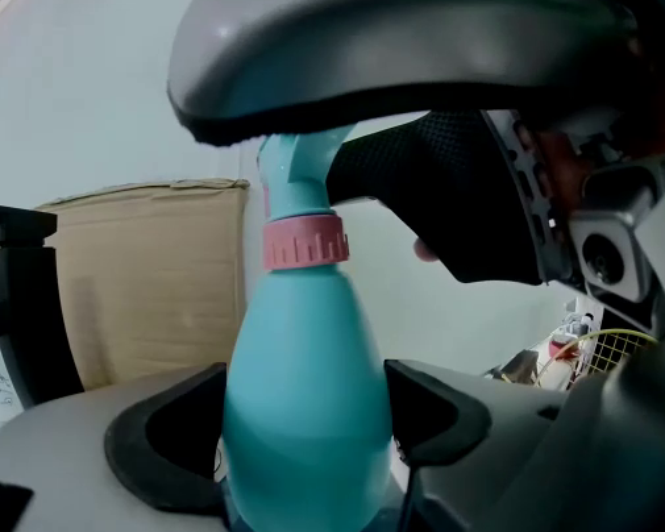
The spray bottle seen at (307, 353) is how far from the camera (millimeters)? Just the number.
56
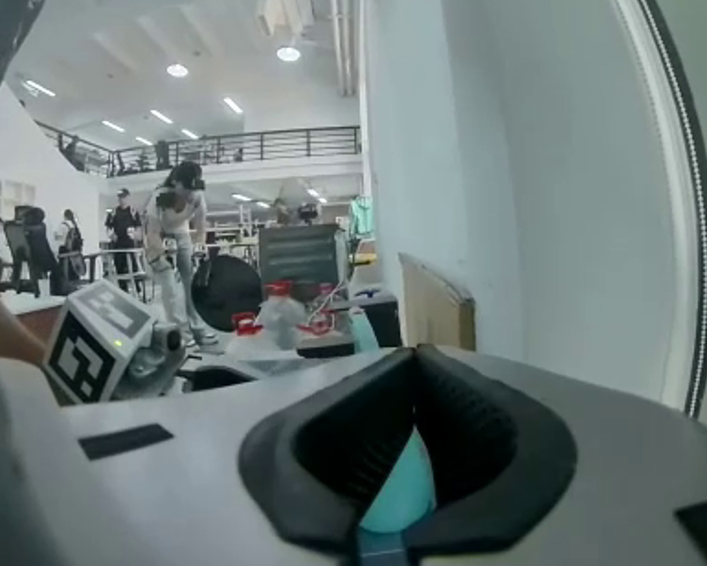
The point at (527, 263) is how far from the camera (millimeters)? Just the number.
184
